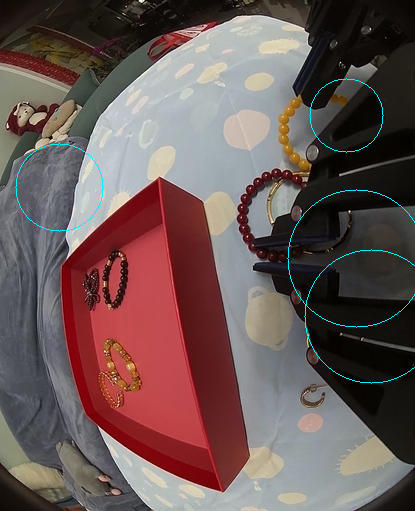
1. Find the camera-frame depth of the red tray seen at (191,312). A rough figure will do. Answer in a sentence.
The camera is 11 centimeters from the red tray seen at (191,312).
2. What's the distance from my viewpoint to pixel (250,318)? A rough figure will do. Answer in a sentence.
It's roughly 13 centimeters from the lens.
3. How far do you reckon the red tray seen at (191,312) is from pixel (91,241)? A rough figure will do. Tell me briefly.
Approximately 15 centimeters.
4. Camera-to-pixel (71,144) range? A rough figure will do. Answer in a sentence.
The depth is 83 centimeters.
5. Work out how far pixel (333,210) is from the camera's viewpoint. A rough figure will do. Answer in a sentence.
The depth is 7 centimeters.
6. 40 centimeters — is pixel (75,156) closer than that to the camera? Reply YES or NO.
NO.
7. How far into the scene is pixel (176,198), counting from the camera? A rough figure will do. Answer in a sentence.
It's about 13 centimeters away.
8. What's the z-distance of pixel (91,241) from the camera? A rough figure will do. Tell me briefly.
Roughly 19 centimeters.
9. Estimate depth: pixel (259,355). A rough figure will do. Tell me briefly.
Around 12 centimeters.
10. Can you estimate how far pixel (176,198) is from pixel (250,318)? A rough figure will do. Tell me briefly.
approx 10 centimeters
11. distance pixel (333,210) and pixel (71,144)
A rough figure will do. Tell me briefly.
Somewhere around 133 centimeters.
